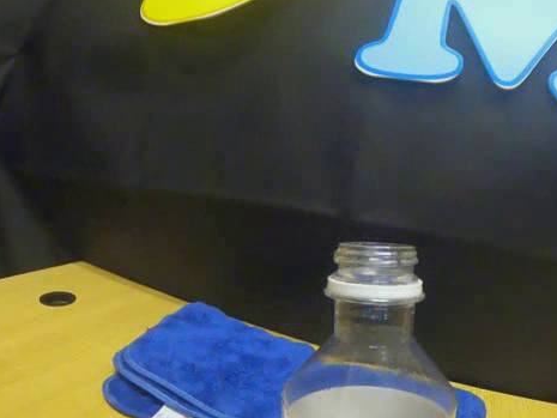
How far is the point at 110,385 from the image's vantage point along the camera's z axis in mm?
289

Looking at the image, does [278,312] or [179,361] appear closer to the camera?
[179,361]

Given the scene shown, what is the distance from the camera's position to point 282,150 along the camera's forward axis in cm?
44.1

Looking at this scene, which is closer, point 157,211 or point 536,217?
point 536,217

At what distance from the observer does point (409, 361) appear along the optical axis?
0.10 metres

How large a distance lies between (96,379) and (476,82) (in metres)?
0.50

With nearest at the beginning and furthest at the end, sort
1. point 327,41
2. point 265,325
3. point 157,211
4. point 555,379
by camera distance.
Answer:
point 555,379 < point 327,41 < point 265,325 < point 157,211

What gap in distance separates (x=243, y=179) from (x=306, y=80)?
15.1 cm

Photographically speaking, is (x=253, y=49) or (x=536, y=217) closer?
(x=536, y=217)

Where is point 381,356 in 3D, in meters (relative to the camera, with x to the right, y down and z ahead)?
(0.028, 0.046, 0.096)

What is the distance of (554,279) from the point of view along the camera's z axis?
0.30m

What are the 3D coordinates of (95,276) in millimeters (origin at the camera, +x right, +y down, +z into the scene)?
(-350, 120, 654)

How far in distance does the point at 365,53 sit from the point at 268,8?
0.544 feet

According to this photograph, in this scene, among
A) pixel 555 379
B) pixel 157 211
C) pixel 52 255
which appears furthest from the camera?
pixel 52 255

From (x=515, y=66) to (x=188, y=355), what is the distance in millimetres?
458

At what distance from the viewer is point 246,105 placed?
0.46 meters

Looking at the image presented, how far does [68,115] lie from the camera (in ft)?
2.02

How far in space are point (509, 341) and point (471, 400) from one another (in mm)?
107

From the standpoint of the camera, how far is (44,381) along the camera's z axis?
28.4cm

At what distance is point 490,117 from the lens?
0.33 meters

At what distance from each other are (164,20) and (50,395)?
579 millimetres

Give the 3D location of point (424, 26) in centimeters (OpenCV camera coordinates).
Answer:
(14.3, -24.1, 36.3)

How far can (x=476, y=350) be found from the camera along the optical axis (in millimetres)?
347
